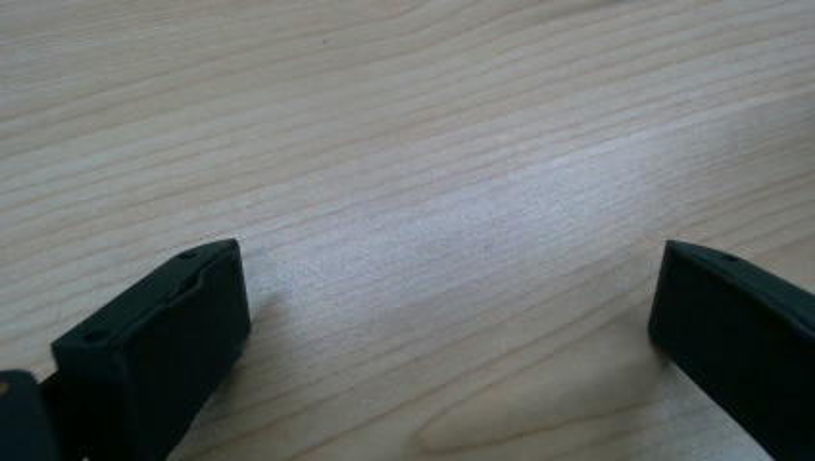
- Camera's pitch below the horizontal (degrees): 64
